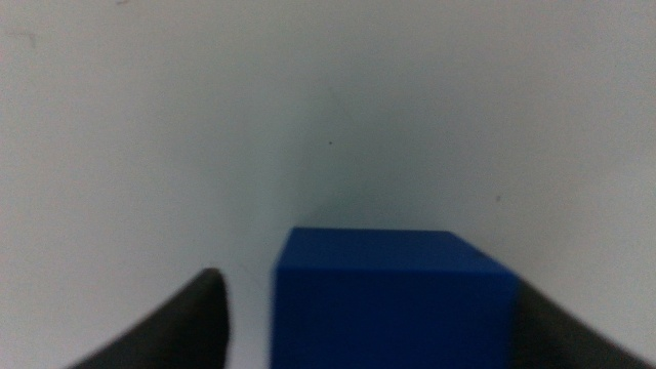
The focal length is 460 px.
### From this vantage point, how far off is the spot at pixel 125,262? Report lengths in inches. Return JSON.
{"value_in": 6.3}

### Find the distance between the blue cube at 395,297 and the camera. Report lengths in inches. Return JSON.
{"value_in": 4.2}

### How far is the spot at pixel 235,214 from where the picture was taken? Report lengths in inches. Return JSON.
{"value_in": 6.3}

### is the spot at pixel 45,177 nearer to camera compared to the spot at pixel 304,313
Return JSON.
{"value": false}

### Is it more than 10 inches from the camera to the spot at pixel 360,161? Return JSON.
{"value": false}

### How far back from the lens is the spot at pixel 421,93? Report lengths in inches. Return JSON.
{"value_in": 6.2}

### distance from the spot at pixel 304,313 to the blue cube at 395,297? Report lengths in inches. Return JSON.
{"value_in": 0.8}

